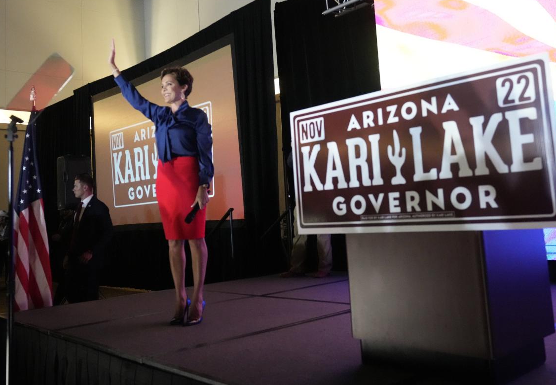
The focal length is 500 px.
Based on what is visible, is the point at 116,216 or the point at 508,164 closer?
the point at 508,164

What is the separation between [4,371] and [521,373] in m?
2.57

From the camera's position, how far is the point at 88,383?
2.12 meters

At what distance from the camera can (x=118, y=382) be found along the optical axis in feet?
6.37

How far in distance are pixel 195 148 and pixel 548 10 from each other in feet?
8.61

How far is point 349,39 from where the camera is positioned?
15.9 feet

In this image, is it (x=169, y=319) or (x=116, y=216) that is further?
(x=116, y=216)

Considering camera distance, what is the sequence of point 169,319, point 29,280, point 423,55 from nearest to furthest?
point 169,319 < point 29,280 < point 423,55

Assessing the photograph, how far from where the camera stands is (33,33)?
8443mm

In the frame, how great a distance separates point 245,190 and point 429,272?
13.5 feet

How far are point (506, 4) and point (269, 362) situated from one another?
3.14 meters

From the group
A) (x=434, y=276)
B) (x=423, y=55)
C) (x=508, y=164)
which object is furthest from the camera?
(x=423, y=55)

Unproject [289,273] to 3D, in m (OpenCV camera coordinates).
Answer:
(0.10, 0.74, 4.53)

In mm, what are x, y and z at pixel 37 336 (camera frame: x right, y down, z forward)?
(-1228, 737, 2555)

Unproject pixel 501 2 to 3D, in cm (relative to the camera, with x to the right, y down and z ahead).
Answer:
(161, -136, 354)

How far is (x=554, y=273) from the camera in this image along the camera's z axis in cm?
361

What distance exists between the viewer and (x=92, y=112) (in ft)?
26.0

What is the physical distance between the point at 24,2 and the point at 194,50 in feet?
13.4

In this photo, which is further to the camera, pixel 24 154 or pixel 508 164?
pixel 24 154

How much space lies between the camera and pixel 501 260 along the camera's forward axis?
49.9 inches

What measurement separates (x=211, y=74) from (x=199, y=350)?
14.5ft

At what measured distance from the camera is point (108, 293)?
674 cm

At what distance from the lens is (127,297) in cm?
372
